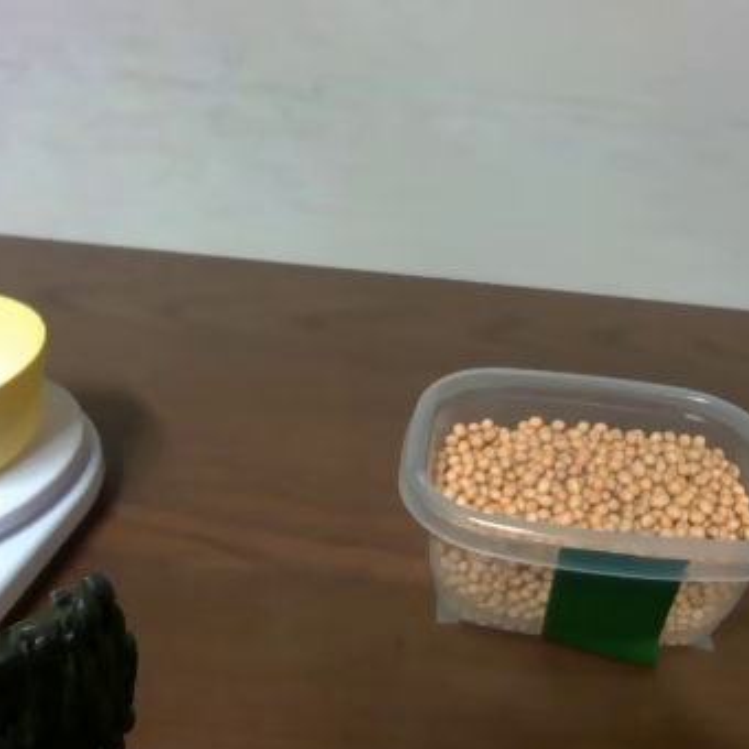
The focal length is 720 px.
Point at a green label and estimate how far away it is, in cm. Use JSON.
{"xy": [615, 604], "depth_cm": 27.3}
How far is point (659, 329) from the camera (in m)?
0.582
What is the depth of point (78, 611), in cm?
8.8
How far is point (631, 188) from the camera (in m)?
0.584
